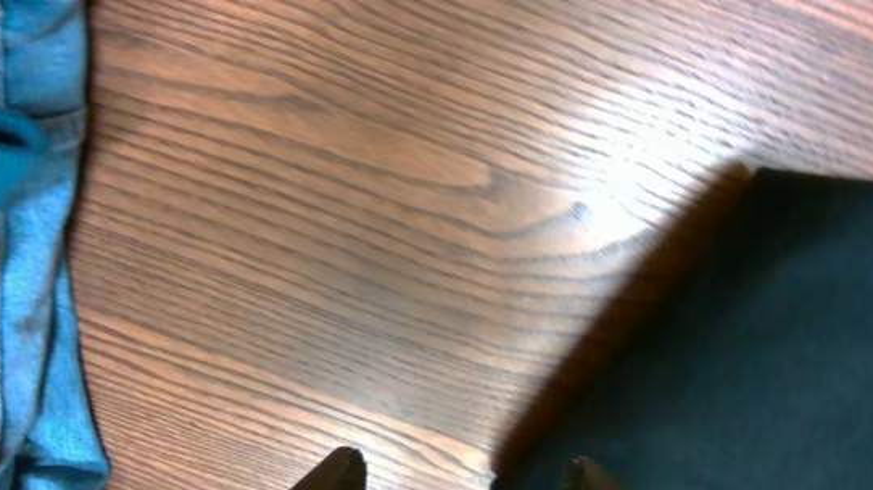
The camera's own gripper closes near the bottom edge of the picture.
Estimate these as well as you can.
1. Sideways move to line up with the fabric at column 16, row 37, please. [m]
0.151 m left.
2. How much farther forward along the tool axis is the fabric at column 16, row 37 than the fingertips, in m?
0.123 m.
